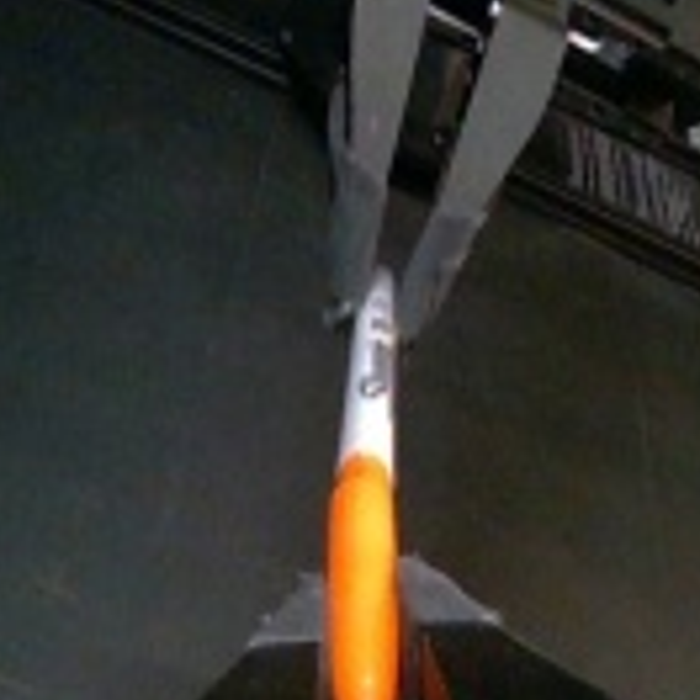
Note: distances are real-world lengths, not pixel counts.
I'd like to know the distance between the spot at pixel 692,639 and the spot at pixel 135,575.
Answer:
31.2 cm
Find which of the spot at pixel 692,639 and the spot at pixel 135,575 lies farther from the camera.
Answer:
The spot at pixel 692,639
Tell me how far into the scene the spot at pixel 299,474 sits, measured from the camera.
Answer:
44.3 cm
